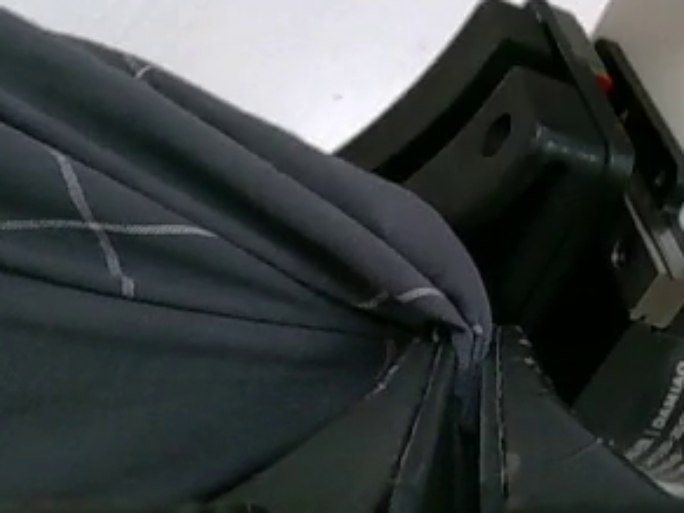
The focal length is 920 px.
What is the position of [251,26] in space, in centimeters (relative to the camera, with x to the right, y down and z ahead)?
(-4.9, -13.0, 52.6)

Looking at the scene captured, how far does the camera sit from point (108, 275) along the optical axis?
6.26 inches

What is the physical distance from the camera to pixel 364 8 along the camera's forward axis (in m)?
0.53

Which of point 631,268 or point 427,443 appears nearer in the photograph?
point 427,443

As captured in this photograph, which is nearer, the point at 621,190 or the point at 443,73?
the point at 621,190

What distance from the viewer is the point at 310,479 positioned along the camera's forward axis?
3.36 inches

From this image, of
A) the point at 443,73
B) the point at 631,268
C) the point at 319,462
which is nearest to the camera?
the point at 319,462

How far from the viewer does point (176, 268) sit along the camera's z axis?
158mm

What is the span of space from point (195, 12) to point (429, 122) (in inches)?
15.44

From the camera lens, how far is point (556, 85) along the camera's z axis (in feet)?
0.49

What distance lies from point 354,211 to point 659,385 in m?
0.06

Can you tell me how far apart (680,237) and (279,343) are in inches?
2.67

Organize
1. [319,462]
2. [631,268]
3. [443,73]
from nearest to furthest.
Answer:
[319,462], [631,268], [443,73]

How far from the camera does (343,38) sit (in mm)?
525

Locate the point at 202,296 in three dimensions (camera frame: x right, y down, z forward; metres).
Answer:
(-0.022, 0.006, 0.157)

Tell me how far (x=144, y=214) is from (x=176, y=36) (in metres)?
0.39

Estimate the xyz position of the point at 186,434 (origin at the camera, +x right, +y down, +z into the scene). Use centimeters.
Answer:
(-2.5, 2.9, 15.7)

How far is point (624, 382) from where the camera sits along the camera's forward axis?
5.92 inches

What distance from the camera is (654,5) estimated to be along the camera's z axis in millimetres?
158

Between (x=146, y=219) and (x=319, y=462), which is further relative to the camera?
(x=146, y=219)

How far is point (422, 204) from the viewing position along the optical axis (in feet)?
0.50

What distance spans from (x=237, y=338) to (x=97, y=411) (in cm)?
2.6
